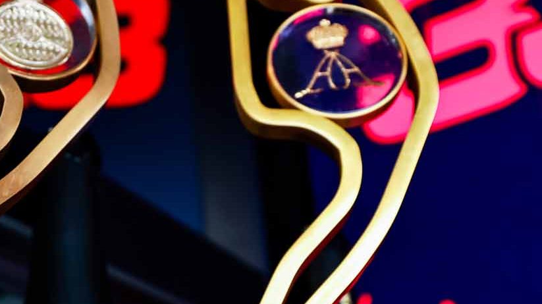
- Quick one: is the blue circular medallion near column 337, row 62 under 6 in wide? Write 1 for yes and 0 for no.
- 1
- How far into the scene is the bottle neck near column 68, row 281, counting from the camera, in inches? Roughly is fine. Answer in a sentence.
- The distance from the camera to the bottle neck near column 68, row 281 is 37 in.
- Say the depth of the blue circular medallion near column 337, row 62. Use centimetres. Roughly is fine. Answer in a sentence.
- The camera is separated from the blue circular medallion near column 337, row 62 by 89 cm.
